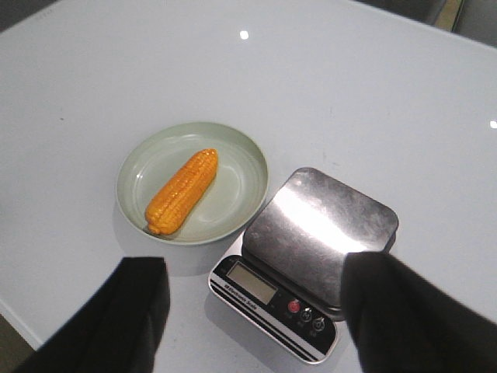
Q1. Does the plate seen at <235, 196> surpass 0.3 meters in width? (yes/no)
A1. no

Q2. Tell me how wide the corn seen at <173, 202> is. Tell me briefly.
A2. Somewhere near 0.04 meters.

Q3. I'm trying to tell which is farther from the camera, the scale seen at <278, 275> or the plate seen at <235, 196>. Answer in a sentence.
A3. My answer is the plate.

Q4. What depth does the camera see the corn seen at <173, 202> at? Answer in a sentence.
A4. I'd say 0.45 meters.

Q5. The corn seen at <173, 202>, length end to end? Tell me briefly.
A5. Looks like 0.13 meters.

